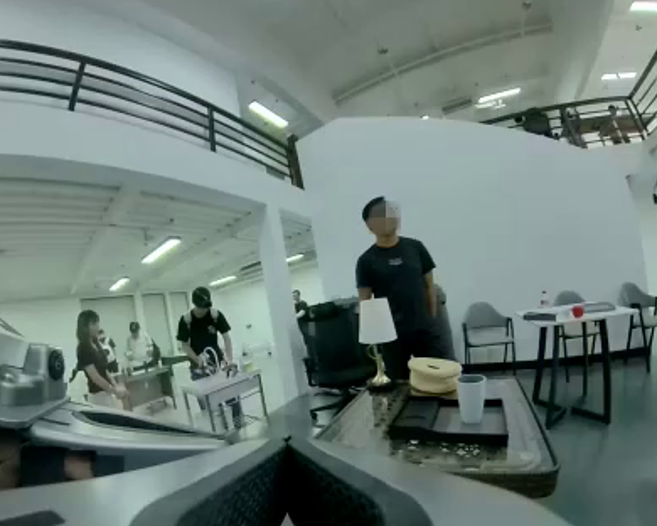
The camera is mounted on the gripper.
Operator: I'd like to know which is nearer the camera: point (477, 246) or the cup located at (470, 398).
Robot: The cup located at (470, 398)
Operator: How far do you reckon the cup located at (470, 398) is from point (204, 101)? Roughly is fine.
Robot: 3.6 m
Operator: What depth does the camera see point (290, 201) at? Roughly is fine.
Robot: 3.4 m
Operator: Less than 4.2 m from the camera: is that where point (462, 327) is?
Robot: Yes
